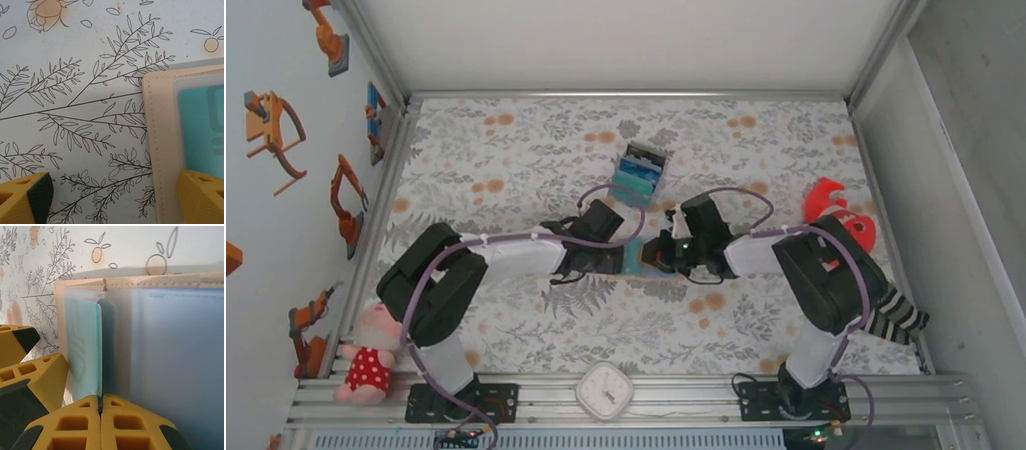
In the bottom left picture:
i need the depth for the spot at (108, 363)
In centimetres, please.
10.3 cm.
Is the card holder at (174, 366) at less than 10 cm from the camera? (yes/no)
Yes.
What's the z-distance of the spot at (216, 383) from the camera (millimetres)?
66 mm.
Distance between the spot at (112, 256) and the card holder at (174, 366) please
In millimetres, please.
60 mm.
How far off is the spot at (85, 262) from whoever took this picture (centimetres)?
10.8 cm.
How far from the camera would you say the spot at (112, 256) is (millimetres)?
92 mm.
